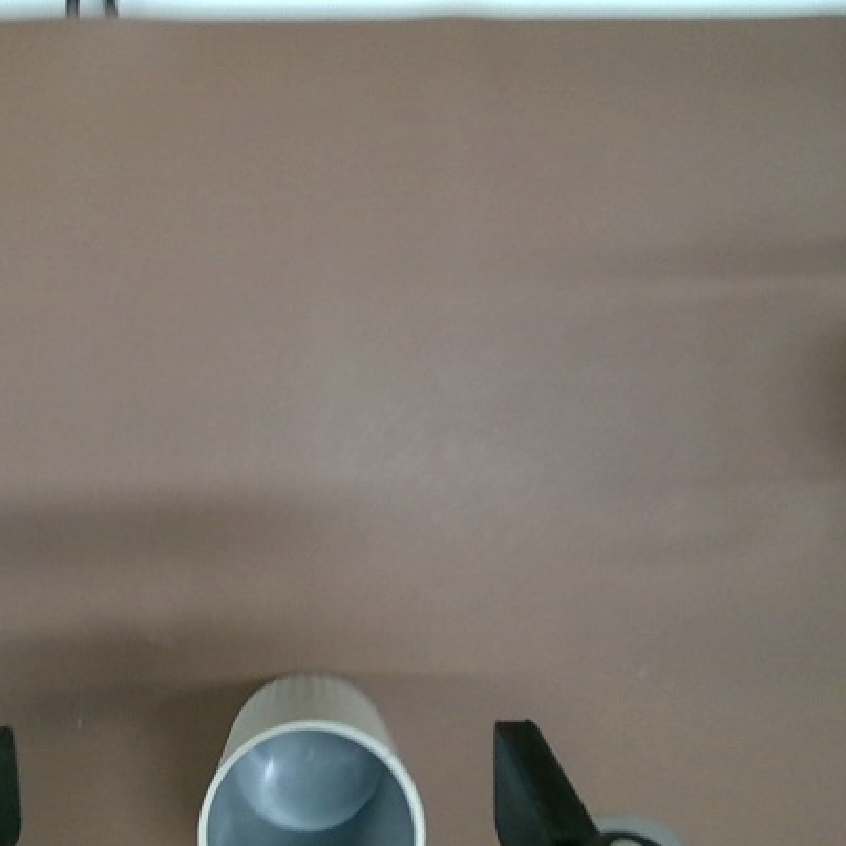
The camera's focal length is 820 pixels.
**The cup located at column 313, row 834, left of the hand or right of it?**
Right

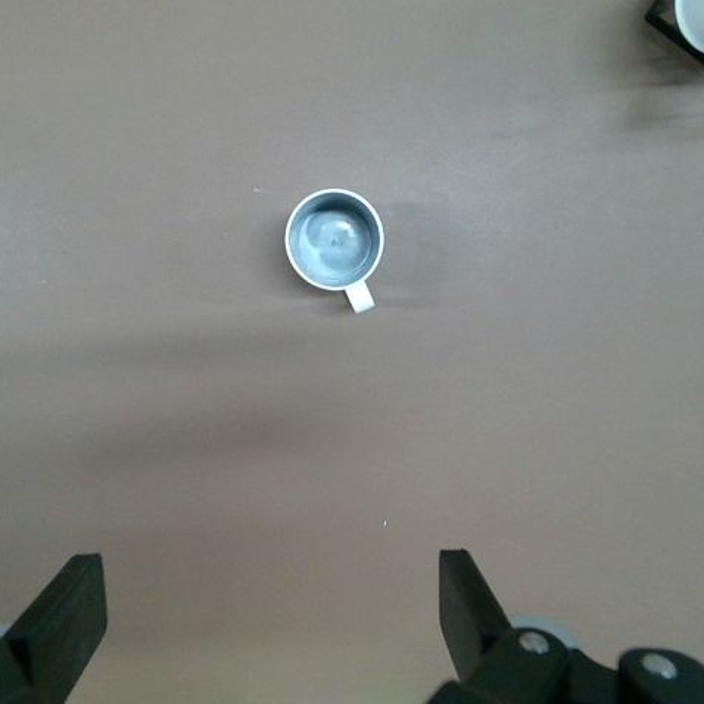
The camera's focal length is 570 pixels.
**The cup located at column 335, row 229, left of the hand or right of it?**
Right

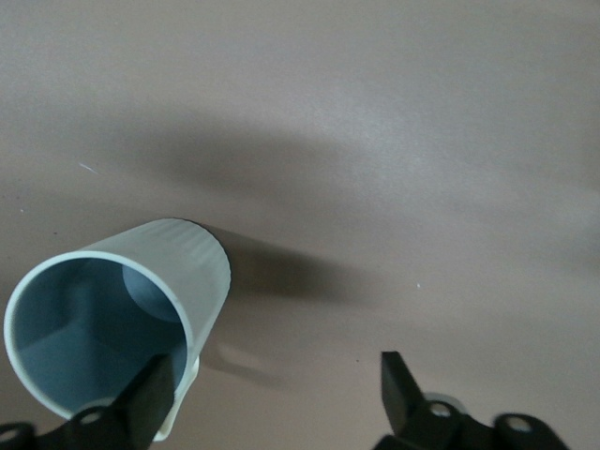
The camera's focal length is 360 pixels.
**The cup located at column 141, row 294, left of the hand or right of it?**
Left

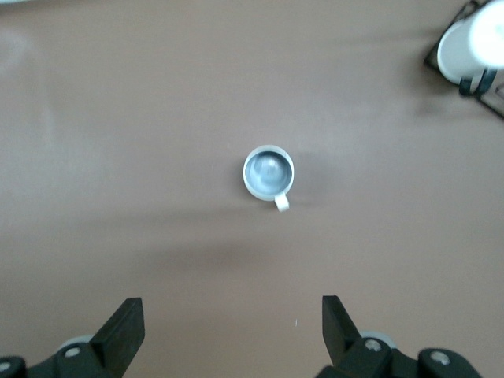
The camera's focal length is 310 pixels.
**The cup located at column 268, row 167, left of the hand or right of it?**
Right

